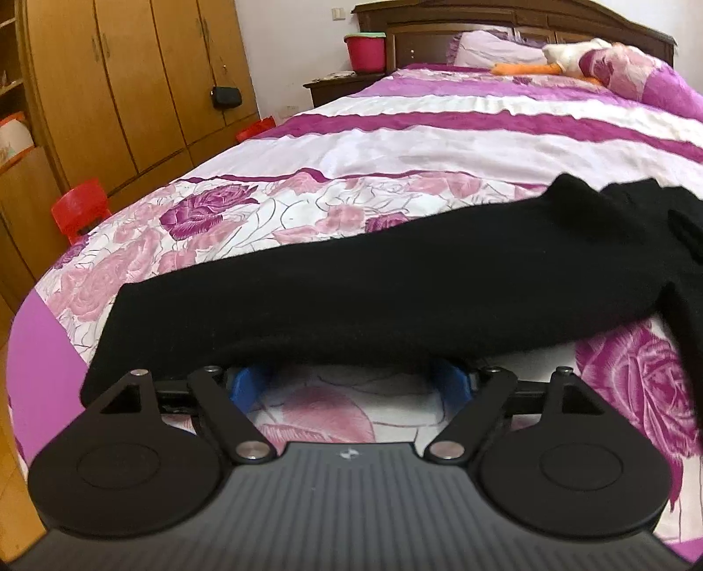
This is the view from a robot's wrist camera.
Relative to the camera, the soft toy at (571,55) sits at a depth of 0.943 m.
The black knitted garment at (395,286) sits 0.161 m from the camera.
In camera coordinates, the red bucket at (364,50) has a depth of 1.600 m.
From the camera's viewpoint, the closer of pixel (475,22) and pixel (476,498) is pixel (476,498).
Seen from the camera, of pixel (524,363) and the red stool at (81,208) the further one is the red stool at (81,208).
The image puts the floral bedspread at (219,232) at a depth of 0.271 m.
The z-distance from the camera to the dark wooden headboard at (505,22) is 1.330 m.
